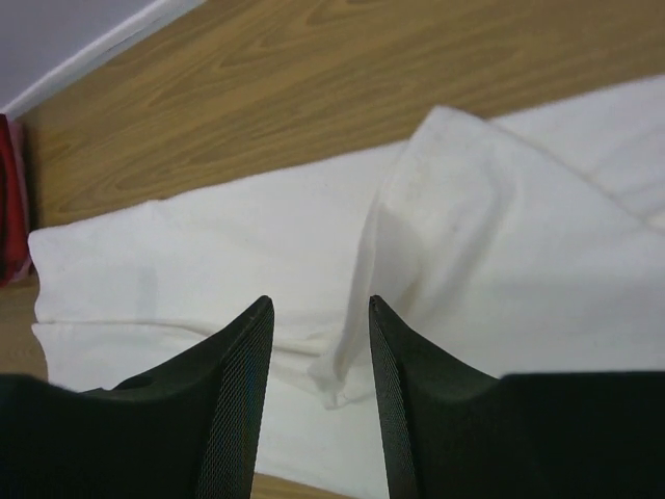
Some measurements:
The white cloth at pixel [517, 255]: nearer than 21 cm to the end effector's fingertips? Yes
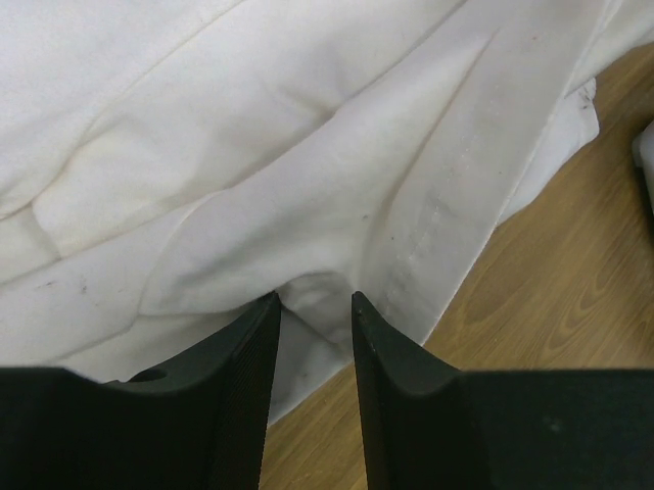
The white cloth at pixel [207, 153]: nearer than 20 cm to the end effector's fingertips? Yes
